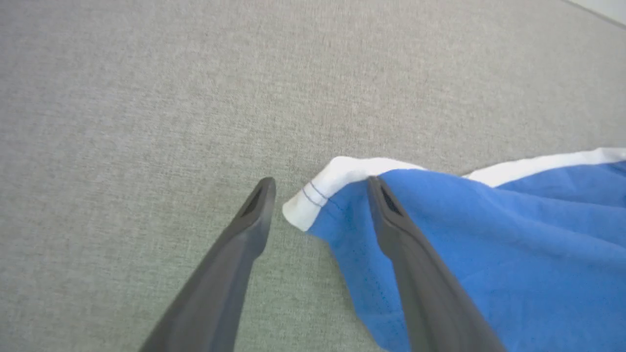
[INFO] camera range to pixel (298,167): 14 cm
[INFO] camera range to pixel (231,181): 13 cm
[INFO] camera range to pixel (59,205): 12 cm
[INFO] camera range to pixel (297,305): 12 cm
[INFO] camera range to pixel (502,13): 22 cm
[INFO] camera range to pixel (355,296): 12 cm
